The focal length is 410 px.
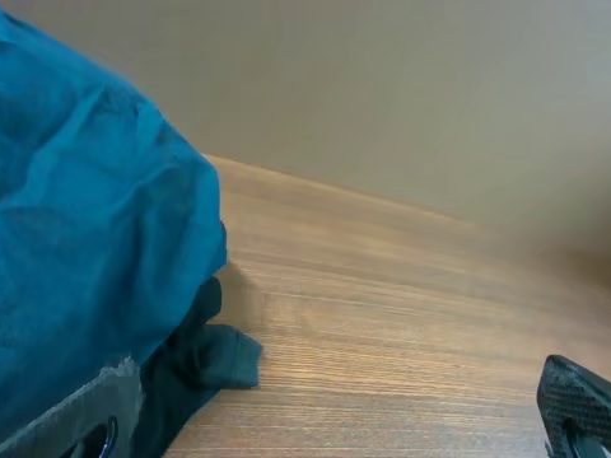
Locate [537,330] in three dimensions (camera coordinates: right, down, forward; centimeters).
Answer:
(28.6, 12.5, 48.3)

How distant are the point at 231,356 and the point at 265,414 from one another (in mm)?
45

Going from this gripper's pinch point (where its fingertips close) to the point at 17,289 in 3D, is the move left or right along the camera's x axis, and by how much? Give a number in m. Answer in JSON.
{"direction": "left", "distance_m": 0.109}

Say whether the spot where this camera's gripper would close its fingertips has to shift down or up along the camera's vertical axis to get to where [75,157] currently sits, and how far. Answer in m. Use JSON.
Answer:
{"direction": "up", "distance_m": 0.068}

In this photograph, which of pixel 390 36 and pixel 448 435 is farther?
pixel 390 36

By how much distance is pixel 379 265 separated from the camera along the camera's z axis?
1.623 feet

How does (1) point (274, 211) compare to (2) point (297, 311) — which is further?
(1) point (274, 211)

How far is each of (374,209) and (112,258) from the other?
0.475 metres

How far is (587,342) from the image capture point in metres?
0.495

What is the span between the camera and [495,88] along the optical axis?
0.586 meters

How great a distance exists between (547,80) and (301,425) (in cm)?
59.5

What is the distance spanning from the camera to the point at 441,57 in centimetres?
55.4

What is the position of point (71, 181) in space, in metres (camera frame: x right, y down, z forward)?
(-0.104, -0.021, 0.195)

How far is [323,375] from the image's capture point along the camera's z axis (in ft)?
1.063

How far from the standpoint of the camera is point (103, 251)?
18.8cm

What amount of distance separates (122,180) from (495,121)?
0.577 meters

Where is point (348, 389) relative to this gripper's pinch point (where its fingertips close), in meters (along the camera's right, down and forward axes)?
(0.026, 0.092, 0.225)

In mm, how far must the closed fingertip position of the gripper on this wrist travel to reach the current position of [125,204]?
153

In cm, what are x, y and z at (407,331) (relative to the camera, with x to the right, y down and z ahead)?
(10.2, 10.2, 40.4)

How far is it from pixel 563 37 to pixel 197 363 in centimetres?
62.7

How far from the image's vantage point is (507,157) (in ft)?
2.155

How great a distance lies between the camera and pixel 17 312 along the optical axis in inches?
5.91

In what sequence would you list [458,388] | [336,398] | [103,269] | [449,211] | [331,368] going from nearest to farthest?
[103,269]
[336,398]
[331,368]
[458,388]
[449,211]

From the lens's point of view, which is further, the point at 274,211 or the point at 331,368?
the point at 274,211

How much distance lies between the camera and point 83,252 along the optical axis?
0.181 meters

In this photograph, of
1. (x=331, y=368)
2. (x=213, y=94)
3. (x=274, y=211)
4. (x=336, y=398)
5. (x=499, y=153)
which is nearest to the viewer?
(x=336, y=398)

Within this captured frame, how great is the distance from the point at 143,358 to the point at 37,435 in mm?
151
